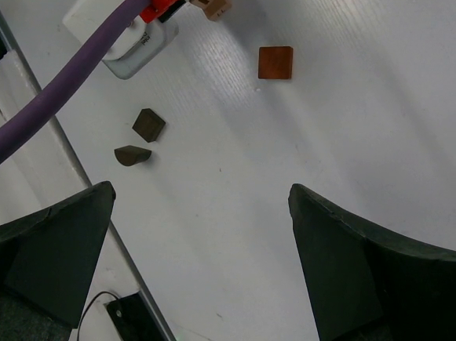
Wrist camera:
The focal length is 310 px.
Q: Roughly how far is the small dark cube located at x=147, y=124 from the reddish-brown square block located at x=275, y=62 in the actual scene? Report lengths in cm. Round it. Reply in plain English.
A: The actual distance between the small dark cube located at x=147, y=124 and the reddish-brown square block located at x=275, y=62 is close to 16 cm.
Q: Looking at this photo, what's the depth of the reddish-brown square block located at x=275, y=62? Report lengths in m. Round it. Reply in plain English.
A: Along the camera's viewing axis, the reddish-brown square block located at x=275, y=62 is 0.29 m out.
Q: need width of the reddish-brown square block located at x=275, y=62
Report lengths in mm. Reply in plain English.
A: Edge to edge, the reddish-brown square block located at x=275, y=62 spans 31 mm.
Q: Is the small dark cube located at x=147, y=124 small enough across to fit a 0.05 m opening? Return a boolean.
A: True
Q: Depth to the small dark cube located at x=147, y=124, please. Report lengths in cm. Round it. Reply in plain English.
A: From the viewpoint of this photo, the small dark cube located at x=147, y=124 is 36 cm away.
